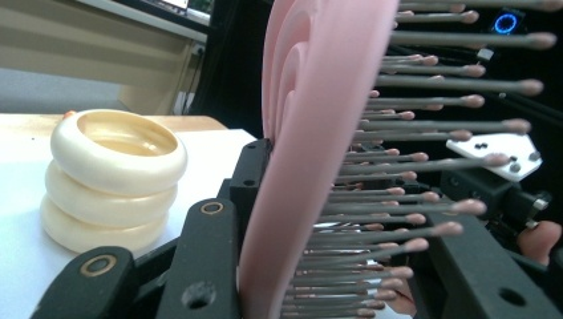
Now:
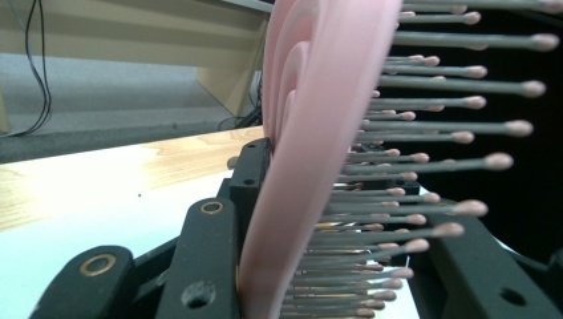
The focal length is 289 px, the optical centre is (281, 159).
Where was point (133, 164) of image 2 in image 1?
[30, 125]
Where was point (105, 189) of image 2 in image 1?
[0, 137]
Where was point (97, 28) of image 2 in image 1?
[0, 35]
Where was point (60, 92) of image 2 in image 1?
out of view
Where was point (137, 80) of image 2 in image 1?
[49, 96]
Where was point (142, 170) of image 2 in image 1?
[39, 130]
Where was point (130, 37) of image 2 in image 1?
[42, 49]
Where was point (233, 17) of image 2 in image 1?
[155, 40]
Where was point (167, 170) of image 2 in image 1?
hidden
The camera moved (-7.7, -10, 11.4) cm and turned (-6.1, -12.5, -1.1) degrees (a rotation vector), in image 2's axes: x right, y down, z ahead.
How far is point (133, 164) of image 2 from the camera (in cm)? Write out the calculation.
Match in image 1: (30, 125)
Lens distortion: small
Corrected for the turn = (30, 125) rotated by (6.1, 12.5, 1.1) degrees = (122, 97)
Disparity in y = 97 - 164 = -67 px
Pixels from centre = 97 - 159 = -62 px
Depth = (focal length * move down - pixels from centre * move ahead) / disparity = (289 * (-10) - (-62) * 11.4) / (-67) = (-2890 - (-706.8)) / (-67) = -2183.2 / (-67) = 32.6 cm
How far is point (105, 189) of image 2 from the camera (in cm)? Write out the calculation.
Match in image 1: (0, 137)
Lens distortion: small
Corrected for the turn = (0, 137) rotated by (6.1, 12.5, 1.1) degrees = (101, 108)
Disparity in y = 108 - 189 = -81 px
Pixels from centre = 108 - 159 = -51 px
Depth = (focal length * move down - pixels from centre * move ahead) / disparity = (289 * (-10) - (-51) * 11.4) / (-81) = (-2890 - (-581.4)) / (-81) = -2308.6 / (-81) = 28.5 cm
